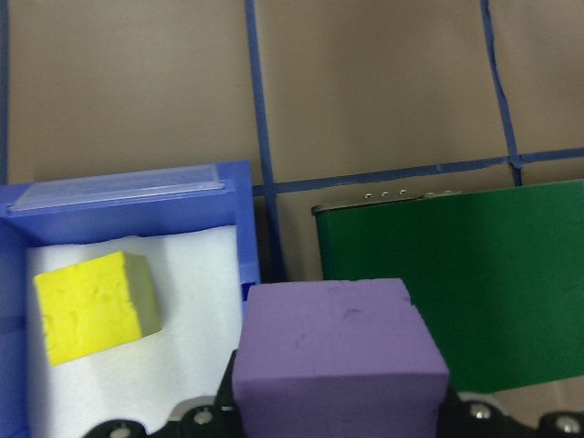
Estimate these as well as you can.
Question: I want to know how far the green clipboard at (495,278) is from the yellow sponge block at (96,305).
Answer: Around 28.5 cm

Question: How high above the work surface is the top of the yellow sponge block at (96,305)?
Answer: Around 9.6 cm

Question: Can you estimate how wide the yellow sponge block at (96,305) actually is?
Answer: Around 7.7 cm

